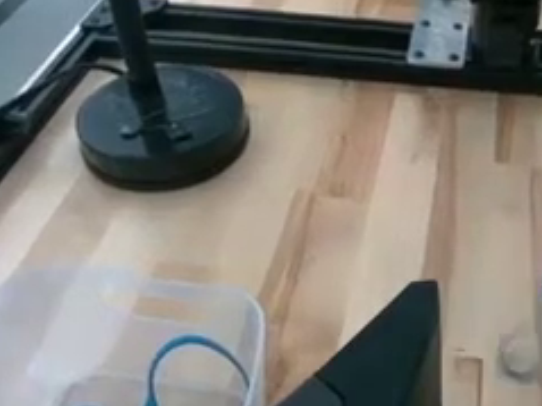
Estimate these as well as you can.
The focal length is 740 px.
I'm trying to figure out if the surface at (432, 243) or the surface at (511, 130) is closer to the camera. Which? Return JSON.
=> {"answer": "surface at (432, 243)"}
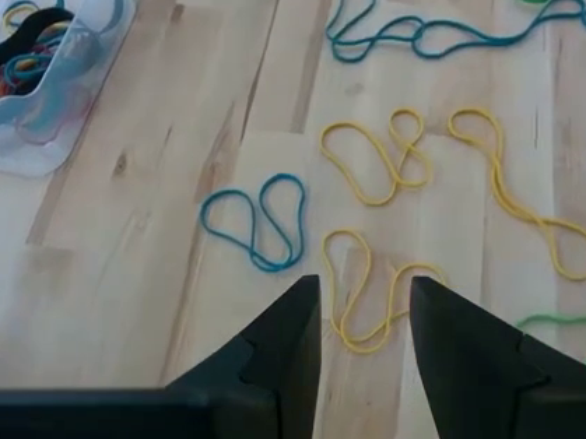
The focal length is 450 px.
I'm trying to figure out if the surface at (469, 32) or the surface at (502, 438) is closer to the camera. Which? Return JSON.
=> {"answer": "surface at (502, 438)"}
